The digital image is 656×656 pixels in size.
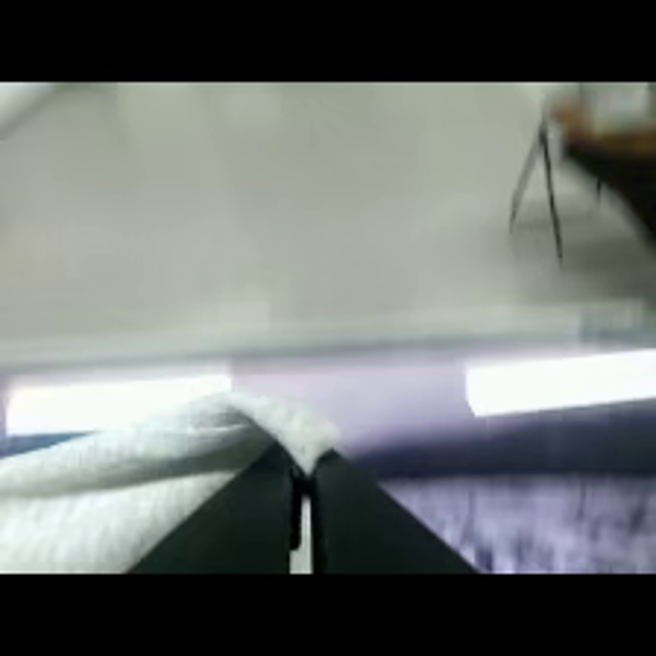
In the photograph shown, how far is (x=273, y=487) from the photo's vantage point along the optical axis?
13.1 cm

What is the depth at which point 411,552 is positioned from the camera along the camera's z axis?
4.13 inches

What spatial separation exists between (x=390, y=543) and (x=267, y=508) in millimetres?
24

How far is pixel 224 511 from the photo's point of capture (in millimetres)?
119

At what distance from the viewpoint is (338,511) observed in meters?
0.12

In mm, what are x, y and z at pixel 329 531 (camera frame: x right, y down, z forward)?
(7, 28, 114)

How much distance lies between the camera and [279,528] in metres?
0.11

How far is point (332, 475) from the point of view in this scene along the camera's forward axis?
0.14m

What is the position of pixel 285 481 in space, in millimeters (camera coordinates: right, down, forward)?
(0, 24, 134)

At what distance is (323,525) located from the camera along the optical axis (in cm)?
11.8

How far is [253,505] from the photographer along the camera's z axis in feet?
0.40

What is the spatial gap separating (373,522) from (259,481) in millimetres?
28

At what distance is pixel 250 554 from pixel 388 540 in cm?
2.3

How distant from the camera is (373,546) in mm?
107

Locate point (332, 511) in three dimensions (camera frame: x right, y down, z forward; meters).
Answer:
(0.008, 0.027, 0.122)
